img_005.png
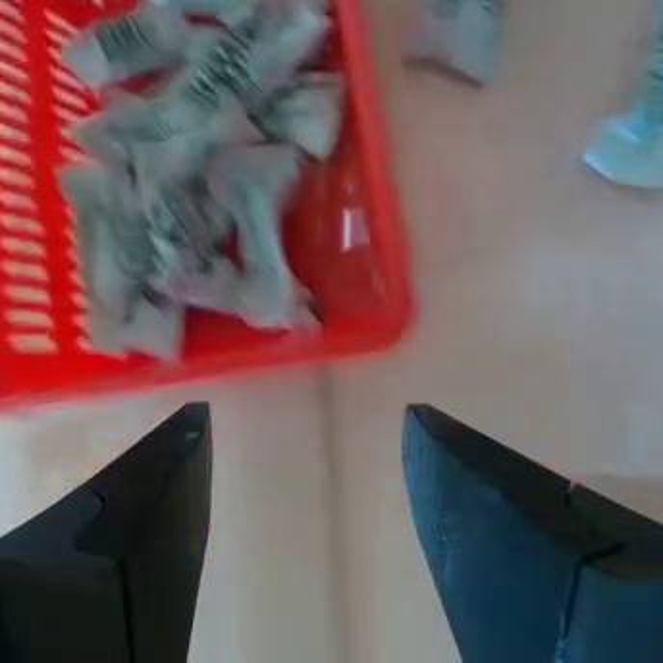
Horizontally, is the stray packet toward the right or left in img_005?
right
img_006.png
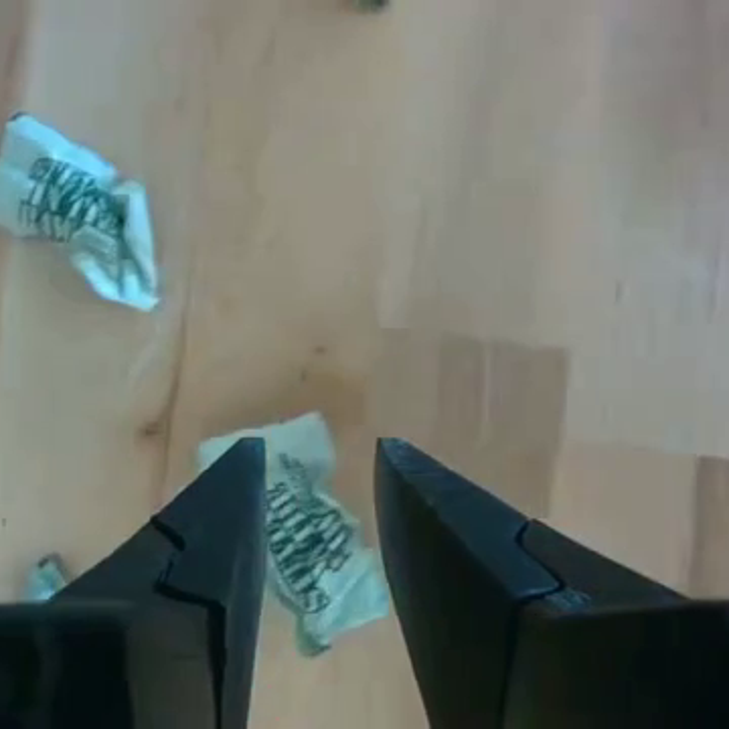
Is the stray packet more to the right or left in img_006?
left
